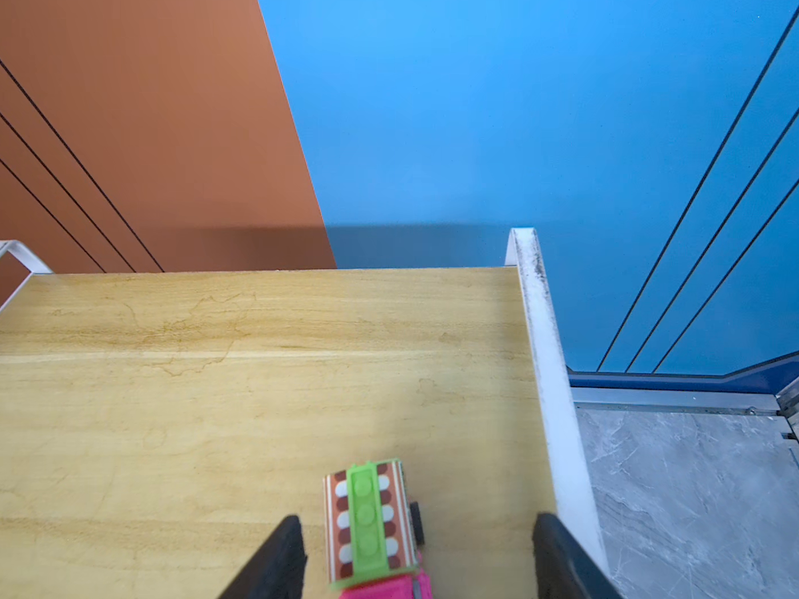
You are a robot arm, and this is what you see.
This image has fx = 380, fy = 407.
Operator: The top board near [150, 408]: still ahead of the fingertips after they advance 3.8 cm in the direction they face?
Robot: yes
Operator: Next target the pink truck near [378, 545]: what gripper-frame move gets the fingertips there in cm?
Robot: left by 1.2, down by 1.6, forward by 0.8
Operator: Left/right offset of the top board near [150, 408] with respect to the end effector in cm?
Robot: left by 12.3
